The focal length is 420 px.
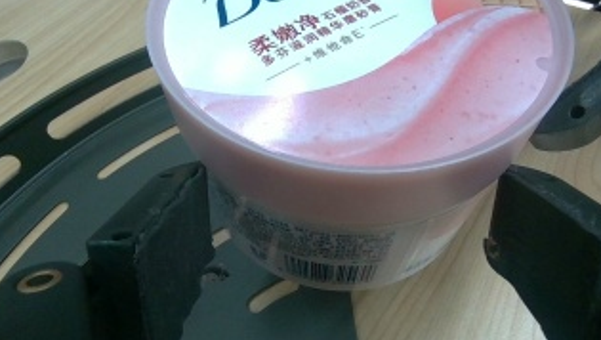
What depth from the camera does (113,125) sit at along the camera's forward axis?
10.09 inches

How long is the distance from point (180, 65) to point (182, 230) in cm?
3.1

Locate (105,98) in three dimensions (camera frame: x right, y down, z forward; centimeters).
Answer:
(-12.0, -4.4, 25.8)

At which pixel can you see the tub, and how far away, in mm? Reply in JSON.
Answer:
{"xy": [357, 90], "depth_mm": 73}

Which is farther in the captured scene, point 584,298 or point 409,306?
point 409,306

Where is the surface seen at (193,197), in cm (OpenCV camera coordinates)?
(-2.2, 0.6, 8.6)

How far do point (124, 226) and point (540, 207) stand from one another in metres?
0.07

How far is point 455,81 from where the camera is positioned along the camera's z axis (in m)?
0.07

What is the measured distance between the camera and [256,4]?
0.279 feet

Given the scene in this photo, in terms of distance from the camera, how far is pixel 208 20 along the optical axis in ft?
0.27

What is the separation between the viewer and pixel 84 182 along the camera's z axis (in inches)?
9.29

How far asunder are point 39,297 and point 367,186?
0.05m

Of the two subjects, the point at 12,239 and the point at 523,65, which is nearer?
the point at 523,65

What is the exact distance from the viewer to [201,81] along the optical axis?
0.08 metres

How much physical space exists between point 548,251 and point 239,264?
14.9cm

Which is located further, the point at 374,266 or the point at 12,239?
the point at 12,239

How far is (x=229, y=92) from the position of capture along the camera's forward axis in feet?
0.24

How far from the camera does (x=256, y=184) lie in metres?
0.07
